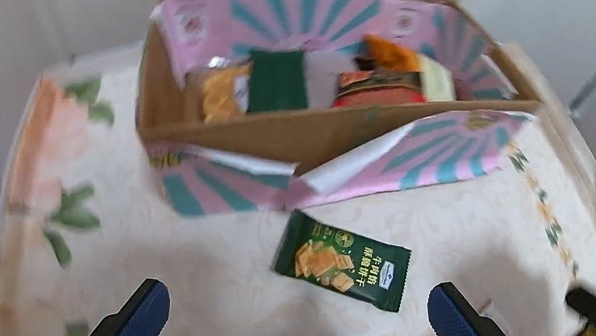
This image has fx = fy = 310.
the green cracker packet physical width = 4.6 cm
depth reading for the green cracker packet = 21.9 cm
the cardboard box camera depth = 17.4 cm
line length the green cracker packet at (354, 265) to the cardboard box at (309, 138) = 10.1 cm
